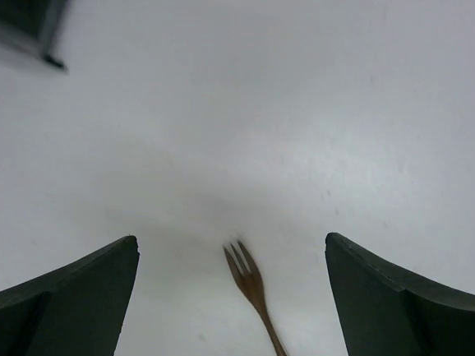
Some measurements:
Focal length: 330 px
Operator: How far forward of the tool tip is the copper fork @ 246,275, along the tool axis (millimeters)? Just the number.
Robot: 55
